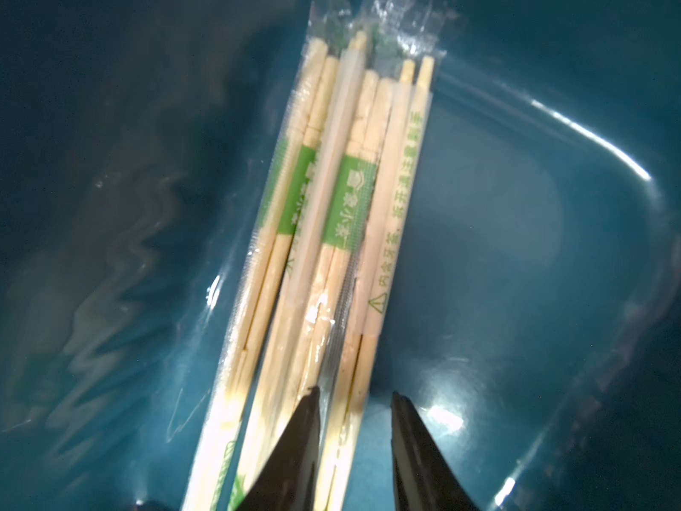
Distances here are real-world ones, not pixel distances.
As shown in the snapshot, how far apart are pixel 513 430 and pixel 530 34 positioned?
0.117 metres

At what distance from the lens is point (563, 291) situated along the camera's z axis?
92mm

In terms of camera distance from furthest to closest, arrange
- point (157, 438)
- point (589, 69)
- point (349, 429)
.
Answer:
point (157, 438), point (349, 429), point (589, 69)

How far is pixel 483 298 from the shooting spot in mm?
96

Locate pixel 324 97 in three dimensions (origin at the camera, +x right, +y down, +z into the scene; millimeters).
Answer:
(-4, -45, 86)

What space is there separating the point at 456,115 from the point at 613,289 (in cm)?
7.4

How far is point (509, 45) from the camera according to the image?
0.247 feet

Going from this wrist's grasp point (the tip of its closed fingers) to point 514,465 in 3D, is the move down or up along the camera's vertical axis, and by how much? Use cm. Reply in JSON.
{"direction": "down", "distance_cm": 2.3}

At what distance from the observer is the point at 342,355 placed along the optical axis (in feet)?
0.315

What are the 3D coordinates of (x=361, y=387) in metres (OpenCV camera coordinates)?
(0.007, 0.041, 0.096)

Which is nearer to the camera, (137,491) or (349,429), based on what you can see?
(349,429)

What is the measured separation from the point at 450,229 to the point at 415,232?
1.2 centimetres

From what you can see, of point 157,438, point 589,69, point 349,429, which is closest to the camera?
point 589,69

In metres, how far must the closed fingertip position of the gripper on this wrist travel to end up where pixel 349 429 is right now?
0.007

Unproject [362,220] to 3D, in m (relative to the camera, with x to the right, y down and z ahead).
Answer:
(0.007, -0.010, 0.089)

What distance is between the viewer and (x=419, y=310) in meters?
0.099

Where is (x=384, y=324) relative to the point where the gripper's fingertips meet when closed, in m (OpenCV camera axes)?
(0.012, -0.026, 0.006)

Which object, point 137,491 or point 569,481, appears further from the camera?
point 137,491

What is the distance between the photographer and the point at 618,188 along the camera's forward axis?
0.084 m

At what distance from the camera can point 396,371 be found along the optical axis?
104 millimetres

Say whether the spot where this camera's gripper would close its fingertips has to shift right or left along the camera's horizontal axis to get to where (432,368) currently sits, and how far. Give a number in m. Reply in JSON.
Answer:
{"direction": "right", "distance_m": 0.030}

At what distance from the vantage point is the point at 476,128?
0.286 ft

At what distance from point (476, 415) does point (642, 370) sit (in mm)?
55

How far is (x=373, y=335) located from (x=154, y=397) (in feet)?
0.302

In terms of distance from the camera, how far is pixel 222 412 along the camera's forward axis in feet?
0.342

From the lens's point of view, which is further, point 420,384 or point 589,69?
point 420,384

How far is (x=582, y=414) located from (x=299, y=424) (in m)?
0.098
